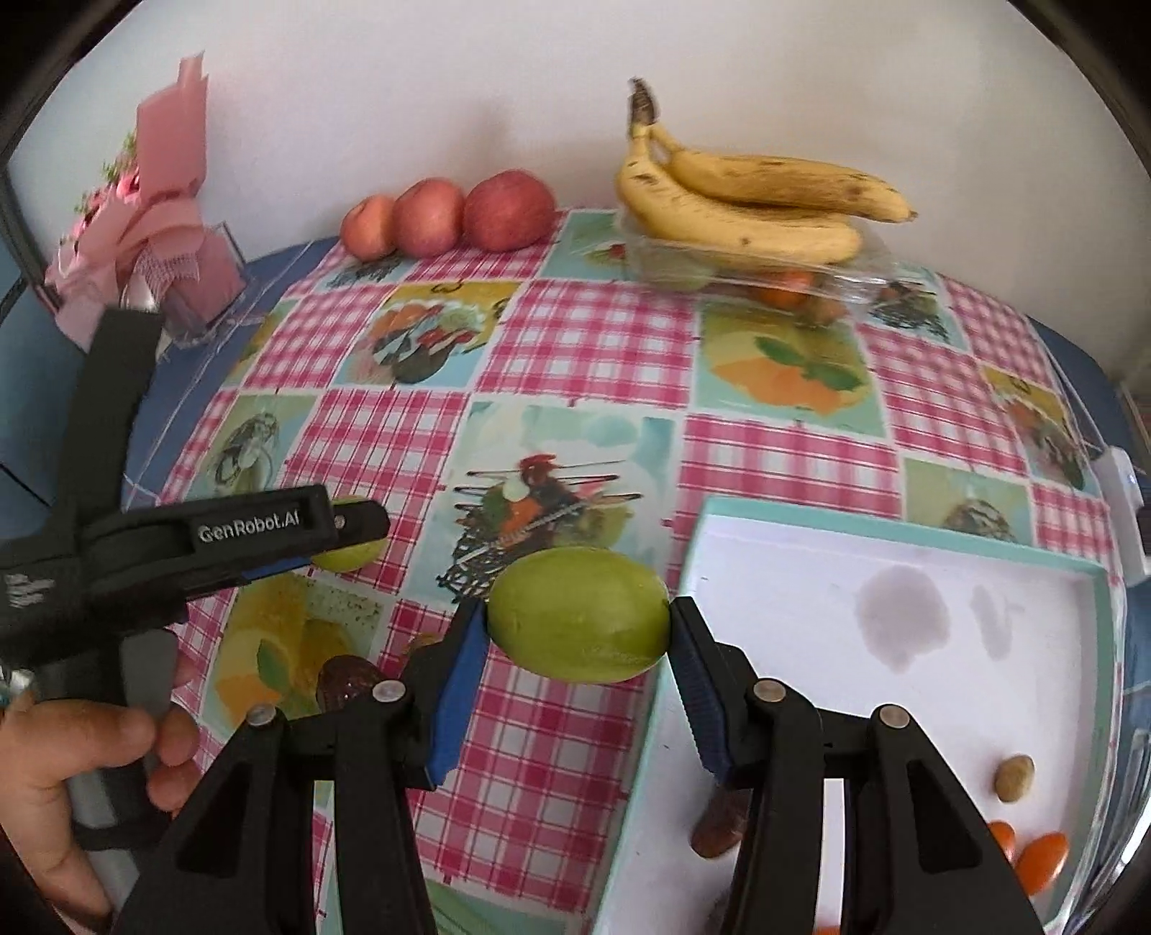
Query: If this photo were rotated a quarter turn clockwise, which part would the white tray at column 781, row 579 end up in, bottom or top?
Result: Bottom.
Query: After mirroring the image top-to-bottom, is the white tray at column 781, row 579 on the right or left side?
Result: Right.
